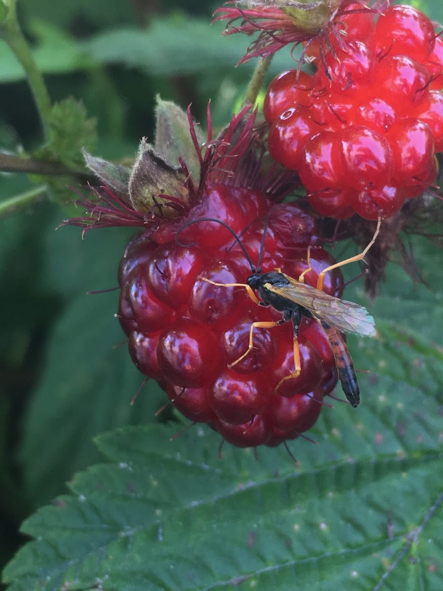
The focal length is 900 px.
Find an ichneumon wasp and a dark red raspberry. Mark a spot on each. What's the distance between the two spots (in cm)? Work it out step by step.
Ichneumon wasp: at (305, 307), depth ≈ 7.5 cm
Dark red raspberry: at (225, 321), depth ≈ 7.2 cm
Gap in the image plane ≈ 0.7 cm
Depth gap = 7.5 - 7.2 = 0.3 cm
Straight-line distance = √(gap in the image plane² + depth gap²) = √(0.7² + 0.3²) = 0.8 cm
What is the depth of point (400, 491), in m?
0.095
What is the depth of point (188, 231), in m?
0.073
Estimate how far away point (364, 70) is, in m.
0.073
